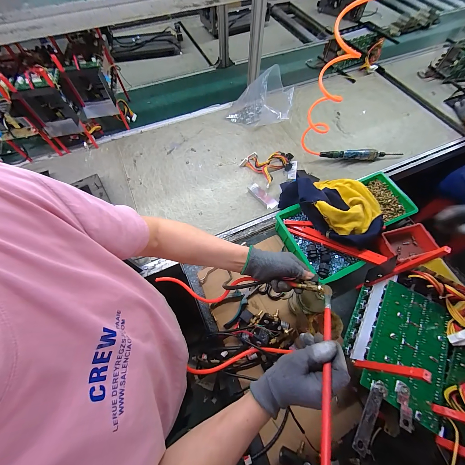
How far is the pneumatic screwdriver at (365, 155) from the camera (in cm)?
85.6
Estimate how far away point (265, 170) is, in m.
0.81
